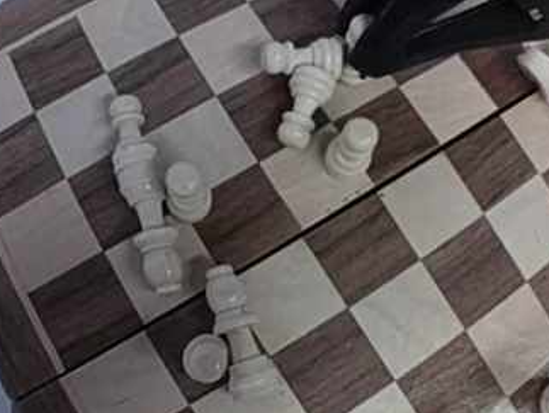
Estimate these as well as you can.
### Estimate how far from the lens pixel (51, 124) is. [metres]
0.199 m or so.

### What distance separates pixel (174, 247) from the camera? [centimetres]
Roughly 18.2 cm.

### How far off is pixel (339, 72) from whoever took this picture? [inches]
Depth: 8.0 in.

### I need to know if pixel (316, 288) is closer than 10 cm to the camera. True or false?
False

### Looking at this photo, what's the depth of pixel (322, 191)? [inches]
About 7.8 in.

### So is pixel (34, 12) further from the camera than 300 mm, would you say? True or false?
False

